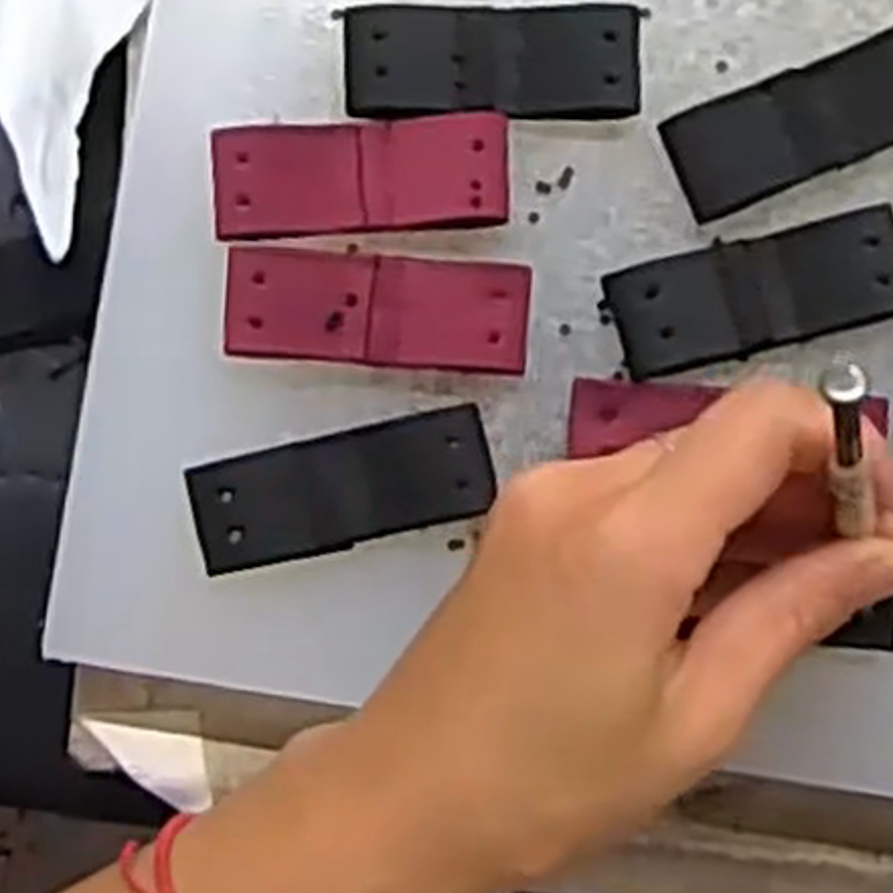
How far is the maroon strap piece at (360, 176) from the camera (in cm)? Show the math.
Edges: (213, 184), (509, 168)
True size: about 6.7 cm
Size in the image = sqrt((509 - 213)^2 + (184 - 168)^2) = 296 px
Focal length: about 1510 px
Distance from the camera = focal length * true size / size in the image = 1510 * 6.7 / 296 = 34.2 cm
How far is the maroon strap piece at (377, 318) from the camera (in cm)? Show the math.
Edges: (224, 300), (528, 320)
True size: about 6.9 cm
Size in the image = sqrt((528 - 224)^2 + (320 - 300)^2) = 305 px
Distance from the camera = focal length * true size / size in the image = 1510 * 6.9 / 305 = 34.2 cm
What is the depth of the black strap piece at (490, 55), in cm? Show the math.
Edges: (344, 62), (639, 62)
True size: about 6.7 cm
Size in the image = 639 - 344 = 295 px
Distance from the camera = focal length * true size / size in the image = 1510 * 6.7 / 295 = 34.3 cm
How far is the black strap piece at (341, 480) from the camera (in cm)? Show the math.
Edges: (194, 526), (490, 455)
True size: about 6.8 cm
Size in the image = sqrt((490 - 194)^2 + (526 - 455)^2) = 304 px
Distance from the camera = focal length * true size / size in the image = 1510 * 6.8 / 304 = 33.8 cm
